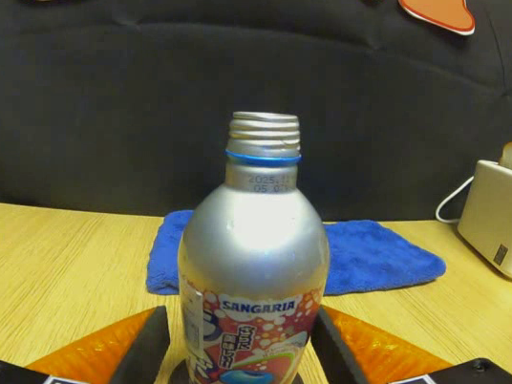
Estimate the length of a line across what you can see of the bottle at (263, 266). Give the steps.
Physical size ≈ 5.5 cm
Endpoints: (179, 266), (328, 266)
Size in pixels = 328 - 179 = 149 px
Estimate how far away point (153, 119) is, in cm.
37.6
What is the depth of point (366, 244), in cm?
35.4
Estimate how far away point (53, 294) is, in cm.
23.9
